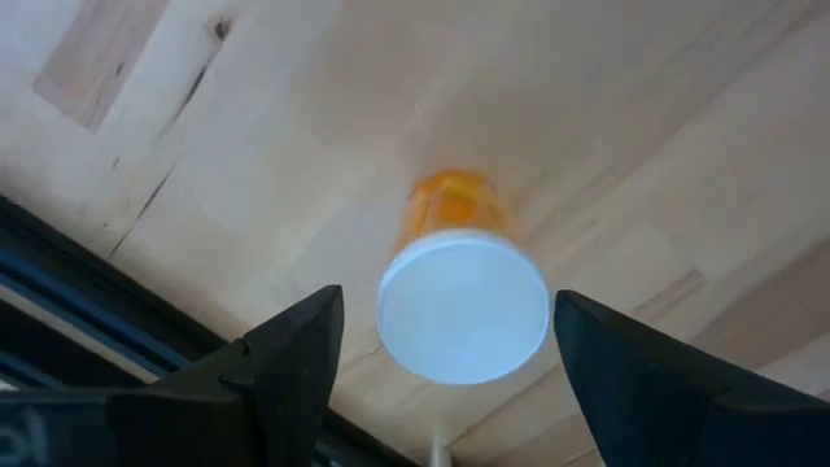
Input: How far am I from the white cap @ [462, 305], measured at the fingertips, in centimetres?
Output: The fingertips are 0.5 cm from the white cap @ [462, 305].
